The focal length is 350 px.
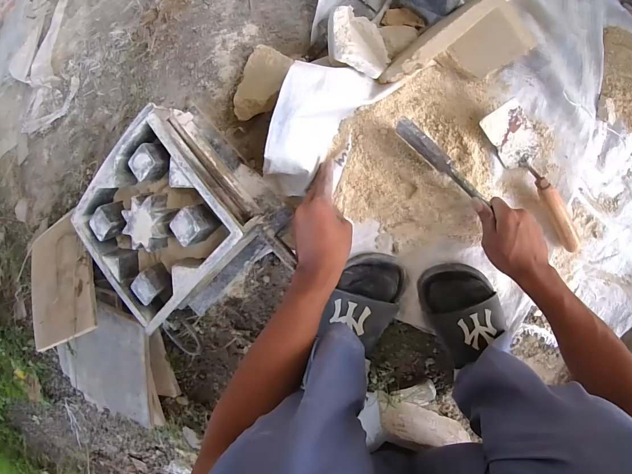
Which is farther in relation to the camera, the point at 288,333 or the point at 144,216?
the point at 144,216

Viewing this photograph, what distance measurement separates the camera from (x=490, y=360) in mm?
361

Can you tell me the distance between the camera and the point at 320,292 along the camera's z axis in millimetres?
423

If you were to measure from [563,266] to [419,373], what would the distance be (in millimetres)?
310

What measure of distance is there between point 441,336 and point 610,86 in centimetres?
52.1

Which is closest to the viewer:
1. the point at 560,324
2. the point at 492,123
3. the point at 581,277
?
the point at 560,324

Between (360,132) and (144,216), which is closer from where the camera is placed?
(144,216)

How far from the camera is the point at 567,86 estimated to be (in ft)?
1.347

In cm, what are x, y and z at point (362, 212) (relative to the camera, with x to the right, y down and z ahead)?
(6.9, -3.6, 52.2)

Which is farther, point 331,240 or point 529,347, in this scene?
point 529,347

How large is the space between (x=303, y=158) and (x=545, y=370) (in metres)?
0.574

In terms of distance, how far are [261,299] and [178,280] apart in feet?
0.561

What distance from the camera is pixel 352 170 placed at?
510mm

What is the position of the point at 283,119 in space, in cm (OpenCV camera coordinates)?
(-4.4, -14.5, 42.0)

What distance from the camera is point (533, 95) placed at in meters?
0.447

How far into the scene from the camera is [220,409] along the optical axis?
32.3cm

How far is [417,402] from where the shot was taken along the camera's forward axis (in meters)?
0.544

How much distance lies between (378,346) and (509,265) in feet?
0.833

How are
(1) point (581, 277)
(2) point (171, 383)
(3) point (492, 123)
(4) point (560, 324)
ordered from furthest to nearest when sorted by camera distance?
(2) point (171, 383), (1) point (581, 277), (3) point (492, 123), (4) point (560, 324)

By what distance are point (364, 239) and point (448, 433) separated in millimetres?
363

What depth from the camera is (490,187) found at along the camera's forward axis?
487 mm

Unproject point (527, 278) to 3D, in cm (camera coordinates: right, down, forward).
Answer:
(26.6, 5.2, 38.7)

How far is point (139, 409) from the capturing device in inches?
22.59
